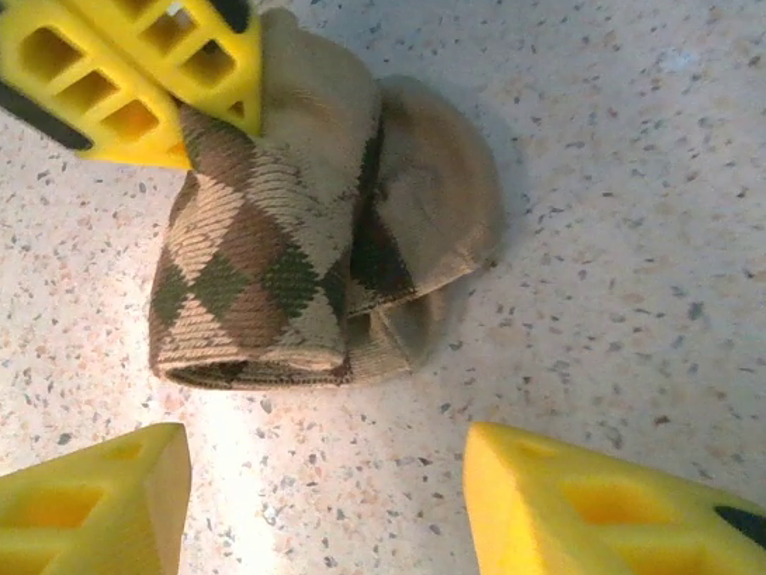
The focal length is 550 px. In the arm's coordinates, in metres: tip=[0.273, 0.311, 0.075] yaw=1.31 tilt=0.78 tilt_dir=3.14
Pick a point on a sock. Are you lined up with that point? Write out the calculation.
Sock: at (274, 270)
Spot straight below the gripper: (384, 436)
Gap right in the image ≈ -0.013 m
Gap up in the image ≈ 0.035 m
Image right, in the arm's axes = (cos(yaw), sin(yaw)) = (cos(1.31), sin(1.31)) = (0.258, 0.966)
Image up, in the arm's axes = (-sin(yaw), cos(yaw)) = (-0.966, 0.258)
Move = gap right * image right + gap up * image up = -0.013 * (0.258, 0.966) + 0.035 * (-0.966, 0.258) = (-0.037, -0.004) m
New position = tip + move = (0.273, 0.311) + (-0.037, -0.004) = (0.236, 0.307) m
Distance to move = sqrt((-0.037)^2 + (-0.004)^2) = 0.037 m
Lined up (within 0.02 m)? 0.037 >= 0.02, so no
